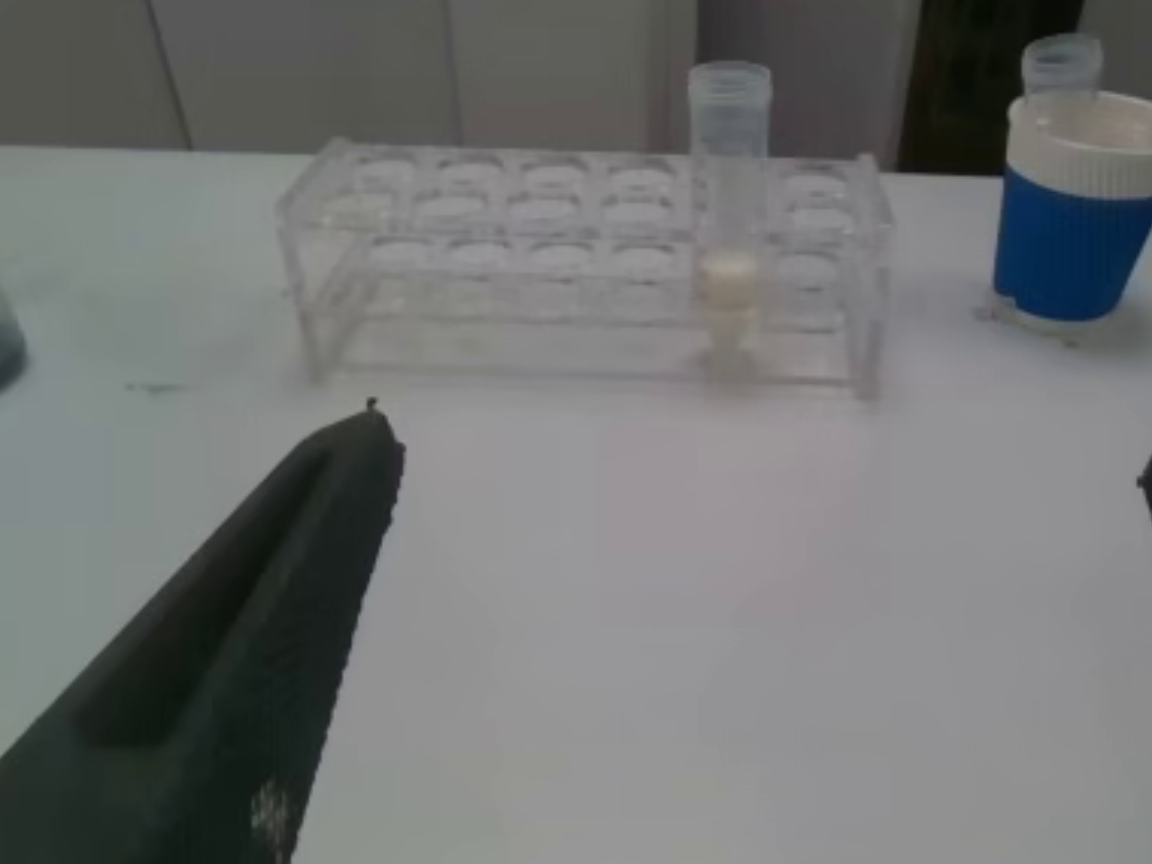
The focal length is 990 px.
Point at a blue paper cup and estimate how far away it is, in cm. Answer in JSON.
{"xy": [1098, 165], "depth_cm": 39.7}
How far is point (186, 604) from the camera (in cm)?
8.6
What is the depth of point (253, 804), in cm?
8.4
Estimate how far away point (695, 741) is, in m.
0.28
